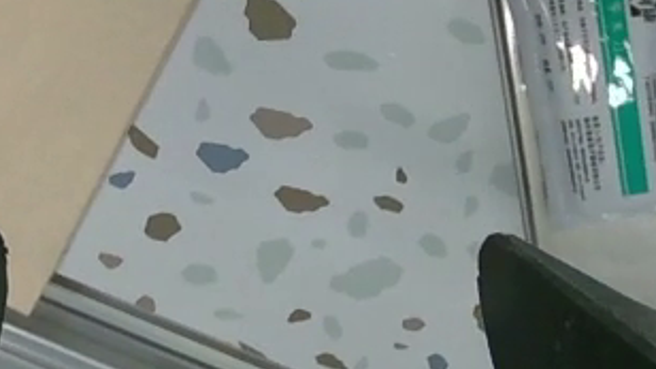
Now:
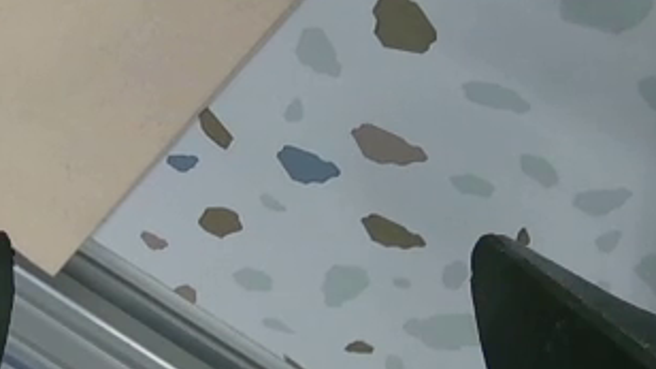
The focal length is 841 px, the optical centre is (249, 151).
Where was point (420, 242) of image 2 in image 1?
[324, 201]
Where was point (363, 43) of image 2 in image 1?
[243, 41]
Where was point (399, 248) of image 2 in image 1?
[309, 212]
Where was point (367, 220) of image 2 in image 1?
[279, 193]
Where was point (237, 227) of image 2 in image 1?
[177, 228]
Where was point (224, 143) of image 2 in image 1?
[153, 153]
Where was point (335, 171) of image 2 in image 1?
[245, 156]
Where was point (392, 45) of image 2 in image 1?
[265, 38]
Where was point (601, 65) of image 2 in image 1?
[418, 17]
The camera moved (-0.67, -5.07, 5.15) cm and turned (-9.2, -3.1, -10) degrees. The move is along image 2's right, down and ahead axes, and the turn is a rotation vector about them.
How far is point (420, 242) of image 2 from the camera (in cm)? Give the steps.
Same point in image 1: (324, 201)
Lens distortion: small
Corrected for the turn = (324, 201) rotated by (9.2, 3.1, 10) degrees = (372, 83)
Shift in y = 83 - 242 = -159 px
Pixels from centre = 83 - 151 = -68 px
Depth = (focal length * move down - pixels from centre * move ahead) / shift = (841 * (-5.07) - (-68) * 5.15) / (-159) = (-4263.87 - (-350.2)) / (-159) = -3913.67 / (-159) = 24.6 cm
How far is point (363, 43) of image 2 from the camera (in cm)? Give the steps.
Same point in image 1: (243, 41)
Lens distortion: small
Corrected for the turn = (243, 41) rotated by (9.2, 3.1, 10) degrees = (321, -95)
Shift in y = -95 - 43 = -138 px
Pixels from centre = -95 - 151 = -246 px
Depth = (focal length * move down - pixels from centre * move ahead) / shift = (841 * (-5.07) - (-246) * 5.15) / (-138) = (-4263.87 - (-1266.9)) / (-138) = -2996.97 / (-138) = 21.7 cm
